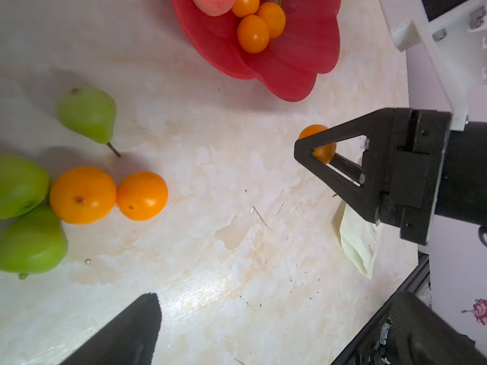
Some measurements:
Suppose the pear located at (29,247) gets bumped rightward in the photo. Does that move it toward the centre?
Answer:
yes
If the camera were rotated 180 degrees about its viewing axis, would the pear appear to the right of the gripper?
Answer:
yes
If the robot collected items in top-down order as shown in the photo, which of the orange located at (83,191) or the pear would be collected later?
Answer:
the pear
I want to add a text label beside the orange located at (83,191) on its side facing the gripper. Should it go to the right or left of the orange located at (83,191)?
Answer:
right
